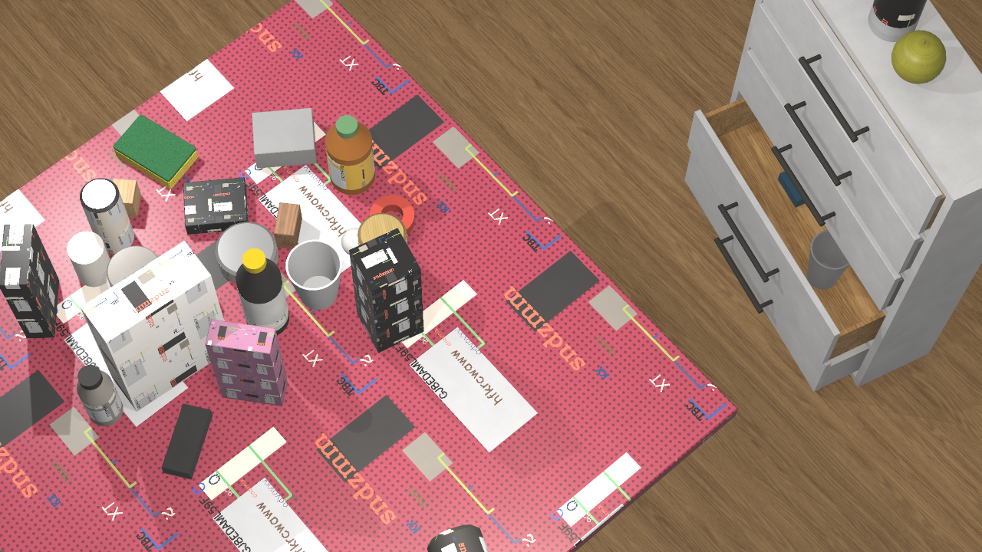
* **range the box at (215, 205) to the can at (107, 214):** 0.17 m.
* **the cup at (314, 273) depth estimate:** 2.56 m.
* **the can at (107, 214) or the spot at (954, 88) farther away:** The spot at (954, 88).
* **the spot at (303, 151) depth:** 2.62 m.
